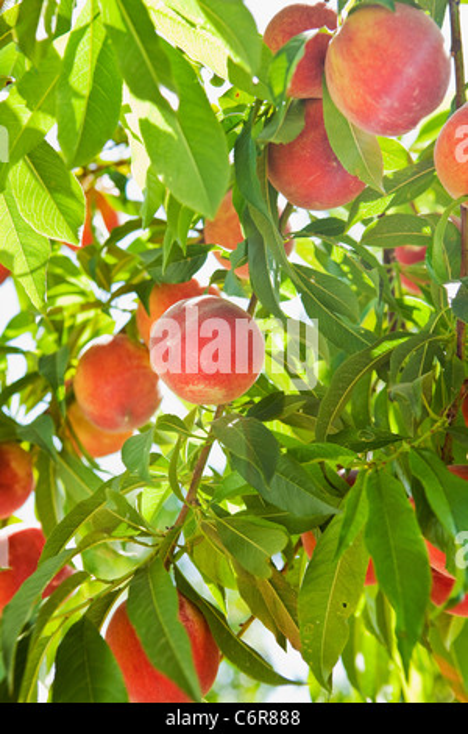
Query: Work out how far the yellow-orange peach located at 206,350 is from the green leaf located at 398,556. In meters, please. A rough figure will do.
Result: Approximately 0.20 m
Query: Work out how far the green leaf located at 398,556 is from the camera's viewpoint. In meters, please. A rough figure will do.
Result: Approximately 0.88 m
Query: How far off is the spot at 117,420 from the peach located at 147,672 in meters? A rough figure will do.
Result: Approximately 0.40 m
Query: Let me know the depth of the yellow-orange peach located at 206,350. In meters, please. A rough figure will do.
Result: Approximately 0.99 m
